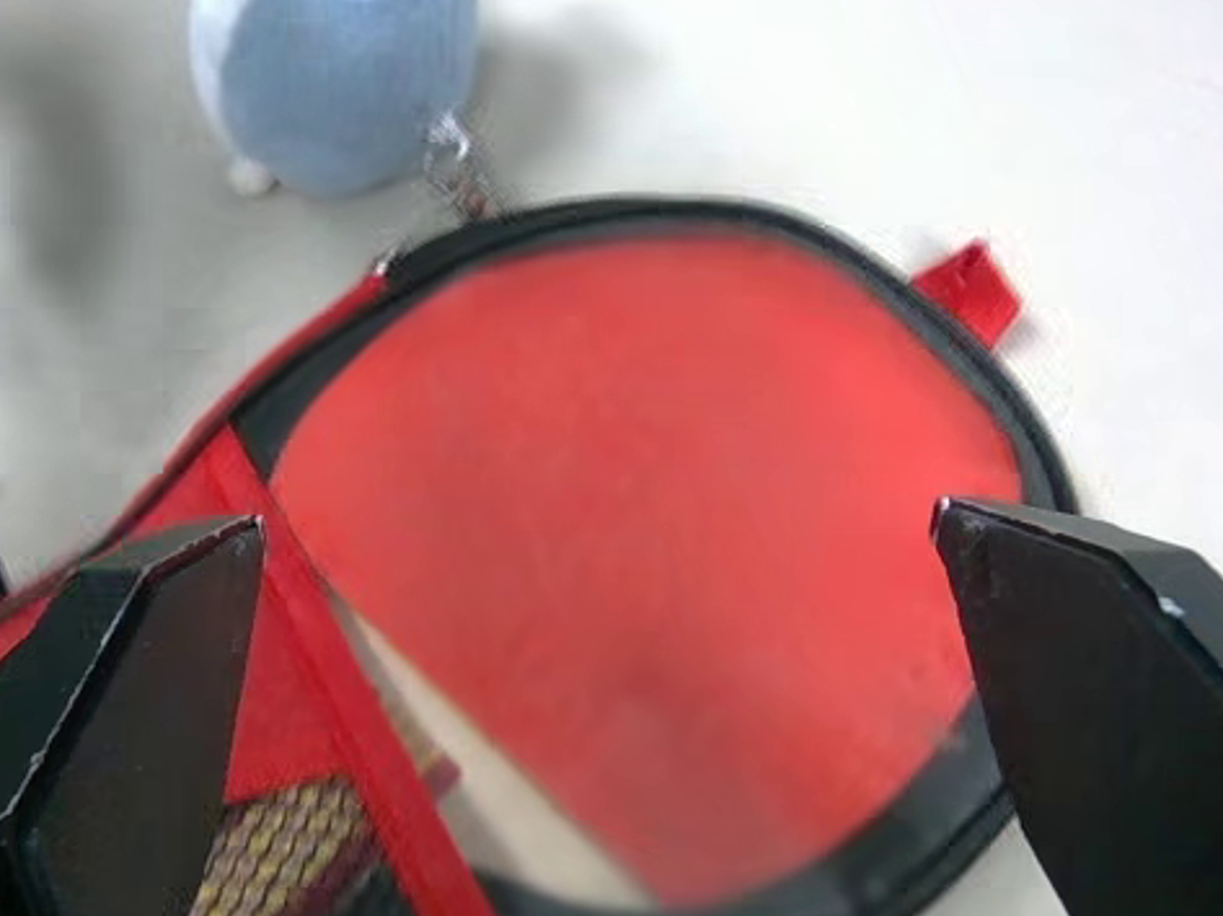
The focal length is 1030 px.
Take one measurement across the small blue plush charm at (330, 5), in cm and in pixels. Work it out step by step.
Actual size: about 7.1 cm
Edges: (192, 5), (477, 5)
Apparent size = 477 - 192 = 285 px
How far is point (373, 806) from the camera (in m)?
0.184
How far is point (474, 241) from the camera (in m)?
0.247
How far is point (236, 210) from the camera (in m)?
0.278
